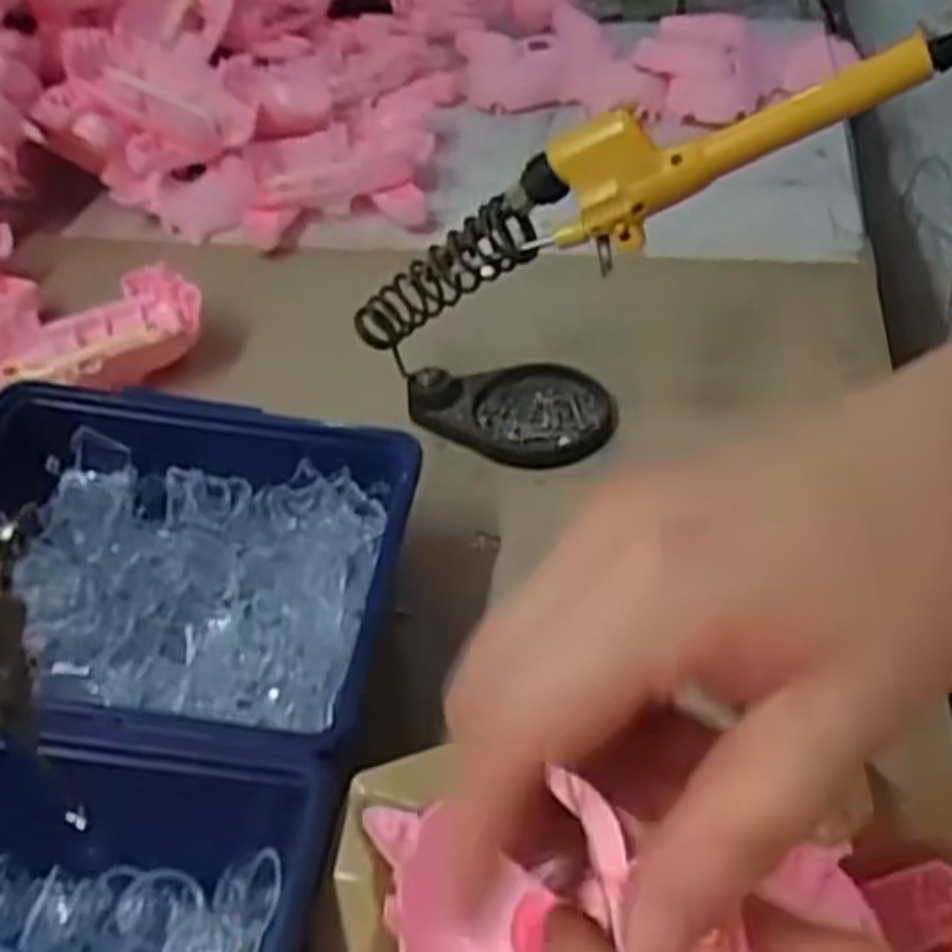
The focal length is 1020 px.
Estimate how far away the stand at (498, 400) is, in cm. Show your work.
Edges: (434, 244), (573, 464)
Physical span ≈ 11.3 cm
Span in the image = √((573 - 434)² + (464 - 244)²) = 260 px
Depth = focal length · physical span / span in the image = 1020 · 11.3 / 260 = 44.3 cm
